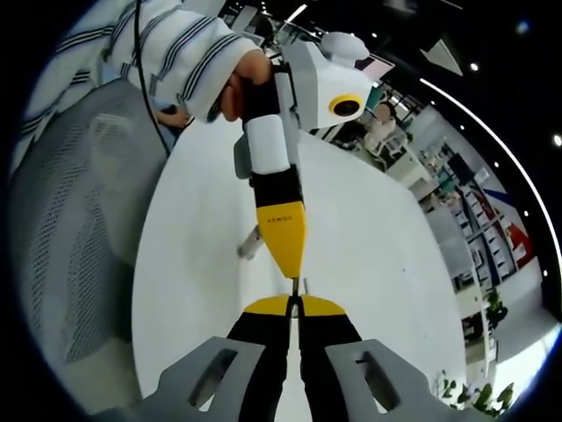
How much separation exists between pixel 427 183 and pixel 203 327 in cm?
409.3

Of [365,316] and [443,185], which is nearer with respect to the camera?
[365,316]

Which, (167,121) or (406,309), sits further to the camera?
(167,121)

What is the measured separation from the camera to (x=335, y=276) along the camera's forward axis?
0.305 metres

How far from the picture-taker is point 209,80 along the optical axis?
10.4 centimetres

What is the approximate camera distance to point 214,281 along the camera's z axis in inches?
8.02

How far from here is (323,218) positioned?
0.375m

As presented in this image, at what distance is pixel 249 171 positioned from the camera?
0.379 feet

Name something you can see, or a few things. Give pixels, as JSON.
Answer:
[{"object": "thin cotter pin", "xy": [295, 286]}]

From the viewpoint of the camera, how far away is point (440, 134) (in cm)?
362.4

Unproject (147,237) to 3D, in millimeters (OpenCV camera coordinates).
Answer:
(-180, 30, 183)

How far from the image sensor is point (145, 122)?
17.7 centimetres

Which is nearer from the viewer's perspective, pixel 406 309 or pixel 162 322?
pixel 162 322

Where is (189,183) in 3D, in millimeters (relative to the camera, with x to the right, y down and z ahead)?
(-159, -49, 260)

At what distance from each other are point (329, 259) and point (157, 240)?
0.901ft

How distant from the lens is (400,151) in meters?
2.975

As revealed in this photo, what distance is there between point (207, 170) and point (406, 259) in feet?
1.856

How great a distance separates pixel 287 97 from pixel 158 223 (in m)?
0.217
